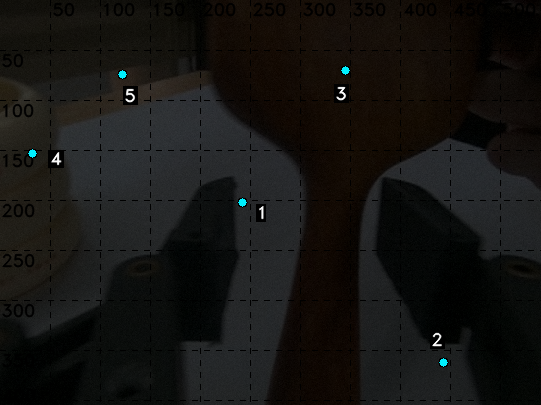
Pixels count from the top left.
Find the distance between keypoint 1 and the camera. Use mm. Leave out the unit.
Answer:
299
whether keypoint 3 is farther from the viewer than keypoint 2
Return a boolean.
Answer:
false
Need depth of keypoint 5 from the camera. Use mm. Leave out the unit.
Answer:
1831
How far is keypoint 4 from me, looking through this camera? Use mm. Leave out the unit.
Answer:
175
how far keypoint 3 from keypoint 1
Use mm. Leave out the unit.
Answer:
217
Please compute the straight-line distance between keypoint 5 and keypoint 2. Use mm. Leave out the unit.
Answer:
1973
